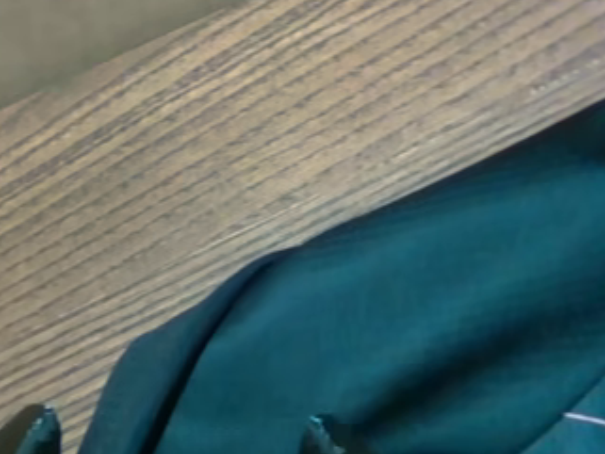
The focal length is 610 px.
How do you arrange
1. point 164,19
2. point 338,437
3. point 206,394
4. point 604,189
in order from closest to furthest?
point 338,437 → point 206,394 → point 604,189 → point 164,19

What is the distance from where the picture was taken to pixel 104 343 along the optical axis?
0.133 m

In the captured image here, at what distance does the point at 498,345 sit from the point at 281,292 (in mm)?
38

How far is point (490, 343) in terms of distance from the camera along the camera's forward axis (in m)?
0.113

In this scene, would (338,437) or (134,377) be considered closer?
(338,437)

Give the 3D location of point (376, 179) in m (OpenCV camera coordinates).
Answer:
(0.017, -0.011, 0.152)

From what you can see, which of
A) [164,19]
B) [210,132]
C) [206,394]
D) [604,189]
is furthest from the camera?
[164,19]

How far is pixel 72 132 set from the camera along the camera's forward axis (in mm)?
171

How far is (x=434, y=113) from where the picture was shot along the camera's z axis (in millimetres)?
162

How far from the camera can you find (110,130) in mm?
170

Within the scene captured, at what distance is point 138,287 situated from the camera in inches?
5.53

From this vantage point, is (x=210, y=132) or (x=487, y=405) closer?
(x=487, y=405)

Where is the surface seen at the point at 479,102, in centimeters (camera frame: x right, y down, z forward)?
(4.3, -3.1, 16.3)

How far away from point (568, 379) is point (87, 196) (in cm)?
11.5

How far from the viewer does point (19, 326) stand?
136 mm

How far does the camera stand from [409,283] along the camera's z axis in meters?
0.119

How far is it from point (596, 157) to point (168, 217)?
93mm

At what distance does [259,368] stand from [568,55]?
4.59 inches

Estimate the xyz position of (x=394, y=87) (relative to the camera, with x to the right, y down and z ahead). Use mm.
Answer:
(23, -37, 169)

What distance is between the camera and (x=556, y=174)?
13.1cm

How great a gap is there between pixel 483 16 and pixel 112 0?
0.107 metres

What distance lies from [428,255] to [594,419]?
0.121ft

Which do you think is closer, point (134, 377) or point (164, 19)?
point (134, 377)
